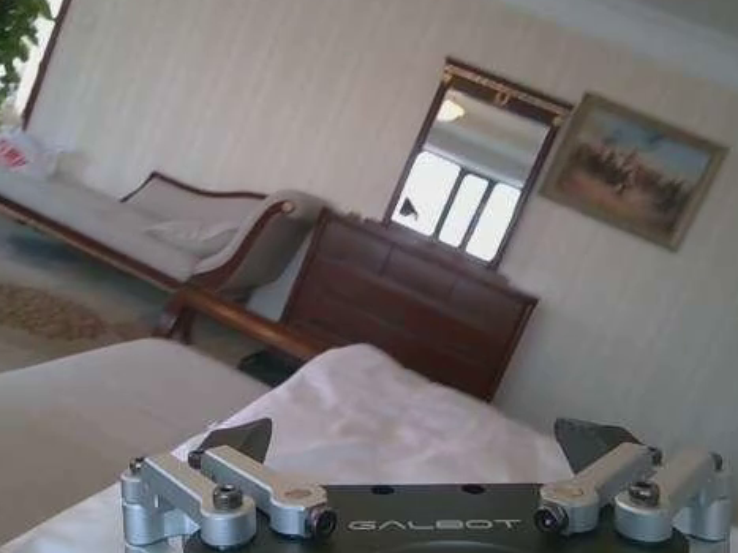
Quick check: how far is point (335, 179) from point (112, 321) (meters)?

1.461 m

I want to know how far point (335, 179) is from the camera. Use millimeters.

3654 mm

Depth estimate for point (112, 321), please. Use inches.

115.9 in

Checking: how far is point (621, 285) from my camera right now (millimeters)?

3397 mm

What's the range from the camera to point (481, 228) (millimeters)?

3493 mm

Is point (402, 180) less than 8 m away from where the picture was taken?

Yes

